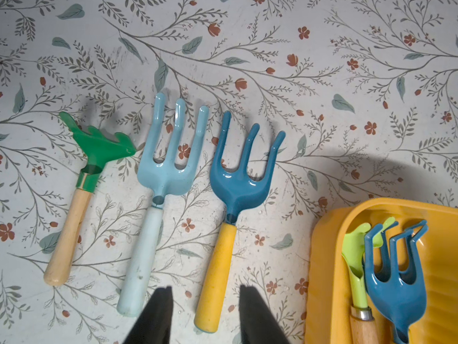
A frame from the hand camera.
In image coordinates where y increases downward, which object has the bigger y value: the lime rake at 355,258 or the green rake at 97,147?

the lime rake

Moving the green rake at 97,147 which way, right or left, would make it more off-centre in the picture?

left

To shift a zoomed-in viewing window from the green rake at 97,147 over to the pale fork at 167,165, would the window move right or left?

right

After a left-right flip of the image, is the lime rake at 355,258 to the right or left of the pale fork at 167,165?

left

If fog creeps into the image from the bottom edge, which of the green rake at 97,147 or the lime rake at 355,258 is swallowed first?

the lime rake

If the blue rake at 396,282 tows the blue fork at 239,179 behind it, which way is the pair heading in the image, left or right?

right

